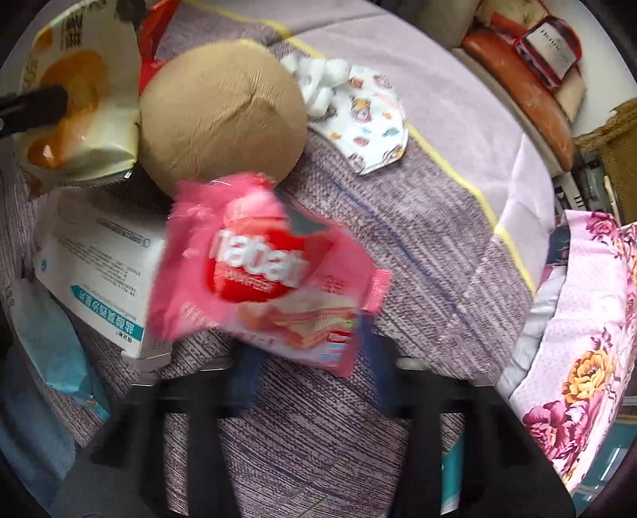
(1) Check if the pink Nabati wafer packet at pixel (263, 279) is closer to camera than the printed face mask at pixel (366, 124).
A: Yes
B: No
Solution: A
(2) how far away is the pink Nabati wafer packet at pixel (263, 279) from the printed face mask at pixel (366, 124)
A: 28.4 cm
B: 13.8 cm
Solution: B
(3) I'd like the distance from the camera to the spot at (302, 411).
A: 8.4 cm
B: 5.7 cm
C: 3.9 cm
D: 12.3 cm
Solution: D
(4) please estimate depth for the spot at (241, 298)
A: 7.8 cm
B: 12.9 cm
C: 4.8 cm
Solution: A
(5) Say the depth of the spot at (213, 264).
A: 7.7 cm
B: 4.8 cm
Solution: A
